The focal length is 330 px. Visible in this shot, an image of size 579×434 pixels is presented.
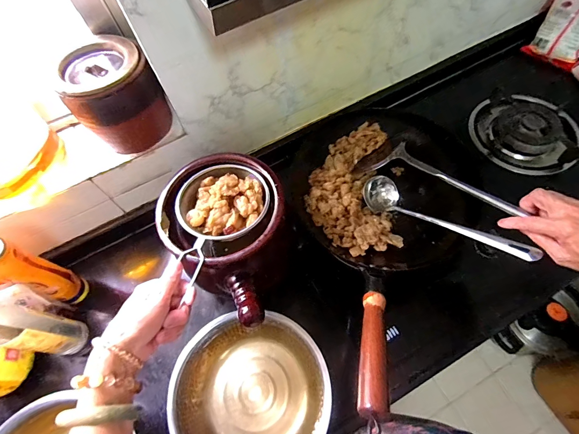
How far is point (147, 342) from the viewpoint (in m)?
0.370

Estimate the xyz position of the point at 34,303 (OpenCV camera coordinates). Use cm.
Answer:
(-44.3, 14.9, 56.4)

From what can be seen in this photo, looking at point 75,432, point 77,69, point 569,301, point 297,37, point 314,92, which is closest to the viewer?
point 75,432

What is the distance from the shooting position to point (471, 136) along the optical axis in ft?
2.601

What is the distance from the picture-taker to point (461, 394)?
1.297m

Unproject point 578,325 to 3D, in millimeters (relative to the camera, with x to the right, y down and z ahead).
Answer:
(1052, 394, 1185)

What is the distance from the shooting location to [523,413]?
1255 millimetres

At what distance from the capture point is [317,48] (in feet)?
2.014

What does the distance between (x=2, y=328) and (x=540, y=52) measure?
1380 mm

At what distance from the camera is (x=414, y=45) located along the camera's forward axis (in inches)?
29.40

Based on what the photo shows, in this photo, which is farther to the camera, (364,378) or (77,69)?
(77,69)

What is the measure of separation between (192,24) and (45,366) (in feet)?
2.177

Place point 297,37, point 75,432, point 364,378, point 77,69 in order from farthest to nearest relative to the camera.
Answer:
1. point 297,37
2. point 77,69
3. point 364,378
4. point 75,432

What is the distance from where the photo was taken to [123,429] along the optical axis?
0.320m

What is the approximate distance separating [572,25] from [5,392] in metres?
1.513

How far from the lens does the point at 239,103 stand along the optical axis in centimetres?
62.3

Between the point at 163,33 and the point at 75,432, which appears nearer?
the point at 75,432

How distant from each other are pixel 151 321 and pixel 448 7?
0.838 metres

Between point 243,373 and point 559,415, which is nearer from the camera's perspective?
point 243,373

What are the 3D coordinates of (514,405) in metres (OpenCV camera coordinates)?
(0.881, 0.736, 1.271)

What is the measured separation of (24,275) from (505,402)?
1.615 m

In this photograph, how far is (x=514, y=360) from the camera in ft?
4.446

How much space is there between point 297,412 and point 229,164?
0.414 metres
